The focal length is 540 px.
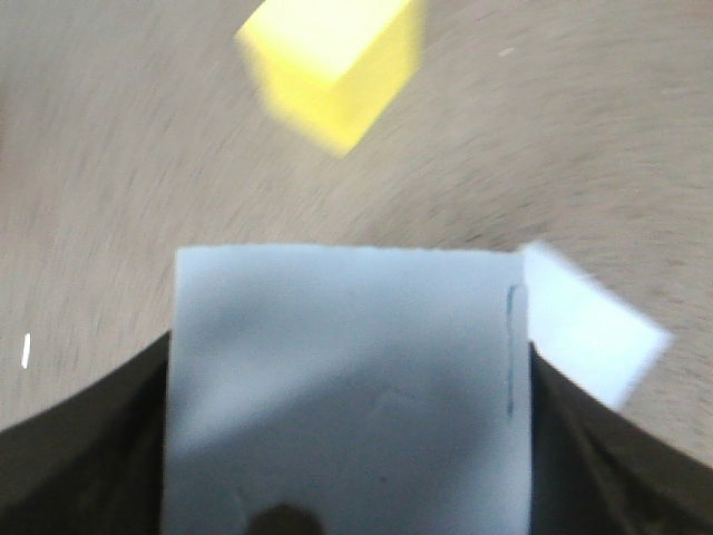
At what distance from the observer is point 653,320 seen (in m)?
0.251

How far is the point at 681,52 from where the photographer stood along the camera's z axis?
0.300 meters

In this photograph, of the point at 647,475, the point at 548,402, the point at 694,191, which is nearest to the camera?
the point at 647,475

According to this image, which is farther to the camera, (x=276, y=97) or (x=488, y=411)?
(x=276, y=97)

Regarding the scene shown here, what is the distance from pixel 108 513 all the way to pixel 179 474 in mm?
12

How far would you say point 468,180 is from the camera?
0.288m

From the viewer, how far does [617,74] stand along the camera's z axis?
0.300m

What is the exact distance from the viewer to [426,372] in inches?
3.40

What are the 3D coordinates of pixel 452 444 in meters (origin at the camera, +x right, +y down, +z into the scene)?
(0.015, 0.031, 0.085)

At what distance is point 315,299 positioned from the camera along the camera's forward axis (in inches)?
3.44

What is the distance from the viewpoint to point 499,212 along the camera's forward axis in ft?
0.917

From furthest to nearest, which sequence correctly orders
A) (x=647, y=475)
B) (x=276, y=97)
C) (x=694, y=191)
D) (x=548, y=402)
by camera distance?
1. (x=276, y=97)
2. (x=694, y=191)
3. (x=548, y=402)
4. (x=647, y=475)

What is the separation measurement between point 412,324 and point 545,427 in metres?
0.027

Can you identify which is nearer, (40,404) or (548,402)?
(548,402)

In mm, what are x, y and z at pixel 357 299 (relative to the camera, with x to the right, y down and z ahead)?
(0, 9, 88)

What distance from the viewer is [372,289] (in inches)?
3.46

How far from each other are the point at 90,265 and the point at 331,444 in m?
0.255

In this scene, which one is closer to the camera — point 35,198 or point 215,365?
point 215,365

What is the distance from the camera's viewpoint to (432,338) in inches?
3.43

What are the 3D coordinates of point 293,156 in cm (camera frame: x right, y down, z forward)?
(-3.6, -4.8, 30.6)

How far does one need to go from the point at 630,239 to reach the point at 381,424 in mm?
224
